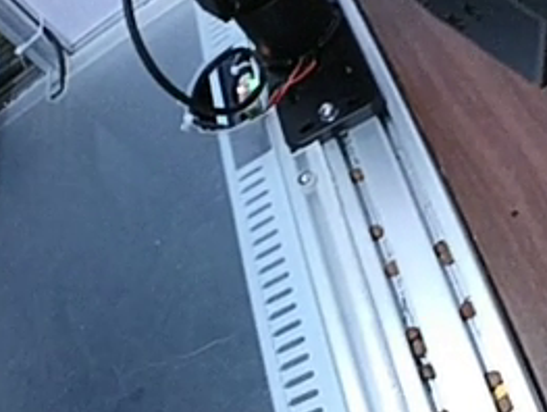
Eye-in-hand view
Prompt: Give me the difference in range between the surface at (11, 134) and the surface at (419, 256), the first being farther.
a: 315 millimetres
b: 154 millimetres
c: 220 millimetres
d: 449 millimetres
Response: a

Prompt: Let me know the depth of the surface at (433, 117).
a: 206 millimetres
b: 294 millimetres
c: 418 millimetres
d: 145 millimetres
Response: c

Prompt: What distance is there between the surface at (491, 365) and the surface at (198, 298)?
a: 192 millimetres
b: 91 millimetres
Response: a

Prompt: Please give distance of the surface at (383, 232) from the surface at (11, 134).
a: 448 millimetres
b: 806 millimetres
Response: a

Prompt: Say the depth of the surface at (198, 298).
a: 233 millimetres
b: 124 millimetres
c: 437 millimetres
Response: c

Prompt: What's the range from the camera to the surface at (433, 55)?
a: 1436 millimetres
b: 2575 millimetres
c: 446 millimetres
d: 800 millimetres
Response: c

